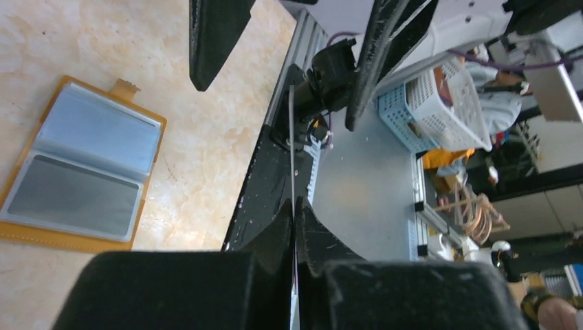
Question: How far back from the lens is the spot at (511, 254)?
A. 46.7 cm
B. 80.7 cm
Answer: B

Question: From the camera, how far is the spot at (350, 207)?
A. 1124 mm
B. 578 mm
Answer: B

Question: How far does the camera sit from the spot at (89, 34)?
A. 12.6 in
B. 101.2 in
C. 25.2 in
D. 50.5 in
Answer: A

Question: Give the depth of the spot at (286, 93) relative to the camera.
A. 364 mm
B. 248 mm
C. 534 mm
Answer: C

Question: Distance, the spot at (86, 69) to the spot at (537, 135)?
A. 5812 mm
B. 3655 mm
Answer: A

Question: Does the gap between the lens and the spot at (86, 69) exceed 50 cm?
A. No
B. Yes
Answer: A

